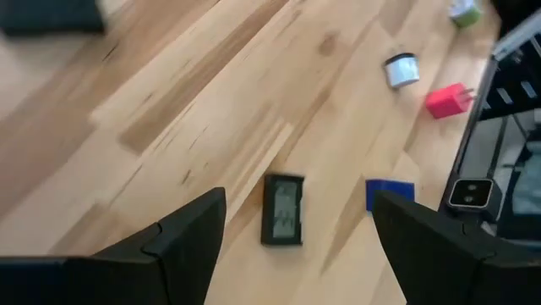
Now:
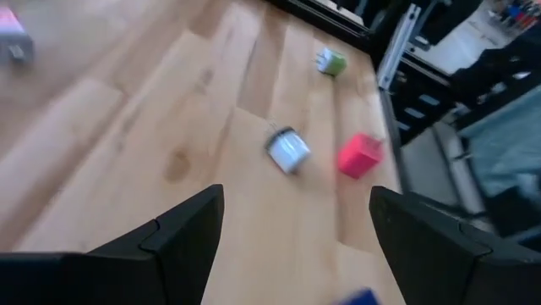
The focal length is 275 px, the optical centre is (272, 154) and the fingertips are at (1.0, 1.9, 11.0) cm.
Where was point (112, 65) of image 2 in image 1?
out of view
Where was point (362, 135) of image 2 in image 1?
[461, 86]
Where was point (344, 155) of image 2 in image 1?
[434, 97]
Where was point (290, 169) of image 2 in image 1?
[395, 85]
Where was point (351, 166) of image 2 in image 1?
[436, 107]
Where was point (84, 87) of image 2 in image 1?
out of view
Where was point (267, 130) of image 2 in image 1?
[390, 48]
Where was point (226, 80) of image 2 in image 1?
out of view
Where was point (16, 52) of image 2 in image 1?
out of view
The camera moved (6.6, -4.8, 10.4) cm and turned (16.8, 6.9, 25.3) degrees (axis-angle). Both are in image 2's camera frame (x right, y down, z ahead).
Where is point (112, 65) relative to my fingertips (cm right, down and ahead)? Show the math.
Same point in image 1: out of view, so can't triangulate
Depth by eye ~ 26.9 cm
Right of the camera ~ -15.8 cm
Down from the camera ~ -8.8 cm
From the fingertips = (right, down, depth) - fingertips = (-15.8, -8.8, 26.9) - (1.0, 1.9, 11.0) = (-16.8, -10.7, 15.9) cm
Between the fingers? no
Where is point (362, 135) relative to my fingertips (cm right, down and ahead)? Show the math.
Same point in image 1: (461, 86)
Lens distortion: small, but the shift is too small to rely on once the turn is undone
Depth by eye ~ 30.2 cm
Right of the camera = (x - centre x) * depth / focal length = (362 - 272) * 30.2 / 275 = 9.9 cm
Down from the camera = (y - centre y) * depth / focal length = (135 - 154) * 30.2 / 275 = -2.1 cm
From the fingertips = (right, down, depth) - fingertips = (9.9, -2.1, 30.2) - (1.0, 1.9, 11.0) = (8.9, -4.0, 19.2) cm
Between the fingers? no
